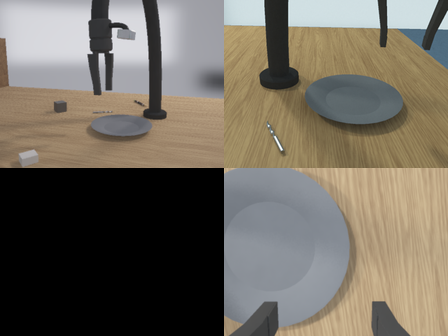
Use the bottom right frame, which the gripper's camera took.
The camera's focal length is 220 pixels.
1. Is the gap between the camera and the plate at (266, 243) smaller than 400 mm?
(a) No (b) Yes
(b)
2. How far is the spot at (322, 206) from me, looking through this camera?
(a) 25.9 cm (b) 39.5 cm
(a)
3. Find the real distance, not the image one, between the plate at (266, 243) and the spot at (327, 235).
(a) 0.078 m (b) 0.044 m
(a)
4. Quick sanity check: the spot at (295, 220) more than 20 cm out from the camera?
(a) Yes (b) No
(a)
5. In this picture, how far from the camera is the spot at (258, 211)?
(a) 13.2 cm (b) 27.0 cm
(b)
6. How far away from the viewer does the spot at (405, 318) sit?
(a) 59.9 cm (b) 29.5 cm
(b)
